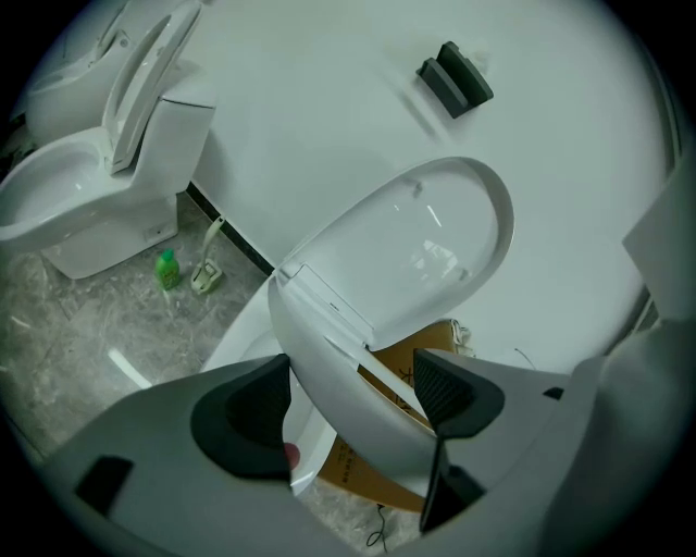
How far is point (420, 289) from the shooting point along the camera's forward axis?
417 mm

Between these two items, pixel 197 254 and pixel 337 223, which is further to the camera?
pixel 197 254

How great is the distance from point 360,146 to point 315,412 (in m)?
0.745

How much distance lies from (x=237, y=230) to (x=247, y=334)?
63.1 cm

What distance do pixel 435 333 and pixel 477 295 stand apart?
0.865 ft

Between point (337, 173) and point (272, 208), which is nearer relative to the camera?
point (337, 173)

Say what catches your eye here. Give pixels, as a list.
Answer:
- seat (349, 366)

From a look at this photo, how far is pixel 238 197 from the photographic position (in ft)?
1.918

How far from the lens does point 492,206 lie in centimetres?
28.7

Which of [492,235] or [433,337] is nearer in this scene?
[492,235]

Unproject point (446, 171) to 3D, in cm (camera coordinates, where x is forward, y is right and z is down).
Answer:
(26.7, 19.0, -20.7)

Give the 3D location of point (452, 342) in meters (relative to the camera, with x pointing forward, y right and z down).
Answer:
(0.631, 0.453, 0.296)

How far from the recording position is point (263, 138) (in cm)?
42.6

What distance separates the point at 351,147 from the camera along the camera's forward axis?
1.334 feet

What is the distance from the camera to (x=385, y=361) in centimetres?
78.1

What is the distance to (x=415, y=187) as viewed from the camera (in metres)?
0.293

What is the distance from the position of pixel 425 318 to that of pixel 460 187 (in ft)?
1.105

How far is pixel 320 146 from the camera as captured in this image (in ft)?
1.380
